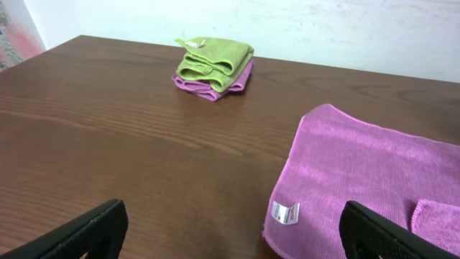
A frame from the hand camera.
<question>Coming at the small white tag at (284, 214) from the side opposite the gripper: is that from the left or right in the image?</question>
<answer>Right</answer>
<question>From the camera's view, which side of the small white tag at (284, 214), left or right, is nearer to the gripper?</question>
<answer>Left</answer>
